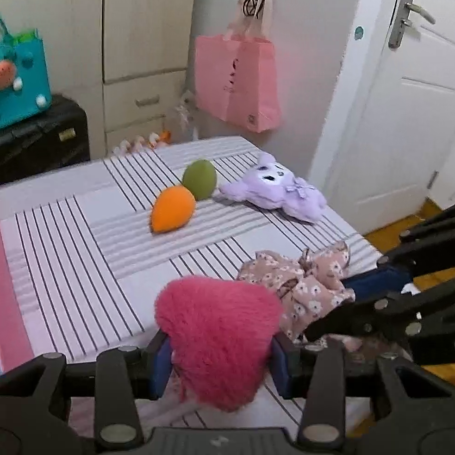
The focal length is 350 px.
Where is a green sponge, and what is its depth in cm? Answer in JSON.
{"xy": [200, 179], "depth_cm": 35.9}
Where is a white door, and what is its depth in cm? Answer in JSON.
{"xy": [413, 88], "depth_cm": 85.8}
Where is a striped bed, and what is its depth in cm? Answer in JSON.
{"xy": [102, 264], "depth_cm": 29.8}
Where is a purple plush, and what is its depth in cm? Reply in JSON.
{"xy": [274, 190], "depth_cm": 35.9}
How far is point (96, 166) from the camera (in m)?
0.403
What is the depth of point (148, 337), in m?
0.255
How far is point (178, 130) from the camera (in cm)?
120.3
